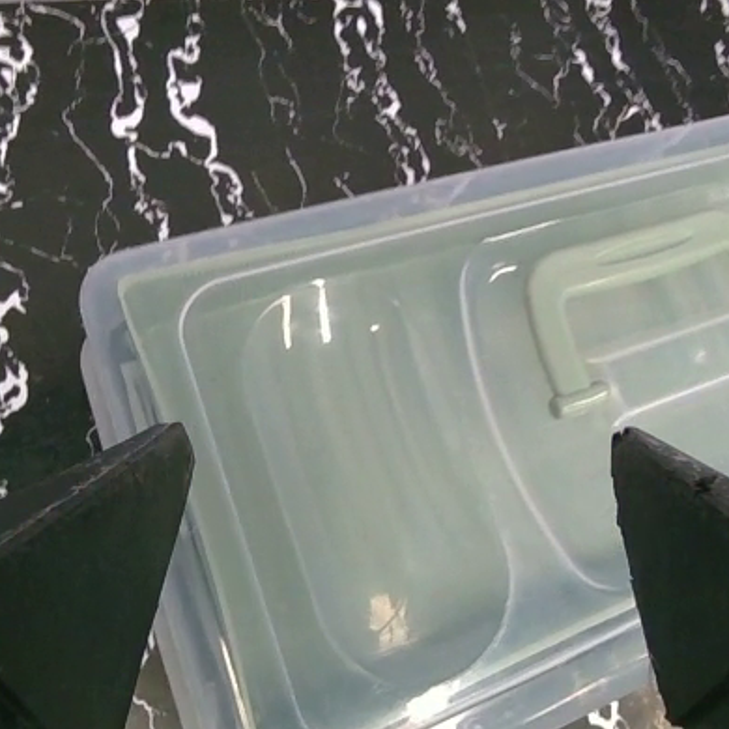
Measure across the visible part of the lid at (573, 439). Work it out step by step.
Real size ≈ 18.8 cm
Opposite edges: (510, 165), (630, 686)
Size in pixels = √((630 − 510)² + (686 − 165)²) = 535 px
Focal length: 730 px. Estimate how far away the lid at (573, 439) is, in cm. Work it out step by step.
Depth = focal length × real size ÷ size in pixels = 730 × 18.8 ÷ 535 = 25.7 cm
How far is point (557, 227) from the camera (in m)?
0.274
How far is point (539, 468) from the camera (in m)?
0.248
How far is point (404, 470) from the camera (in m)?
0.253
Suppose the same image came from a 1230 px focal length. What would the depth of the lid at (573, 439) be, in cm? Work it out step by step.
Depth = focal length × real size ÷ size in pixels = 1230 × 18.8 ÷ 535 = 43.2 cm
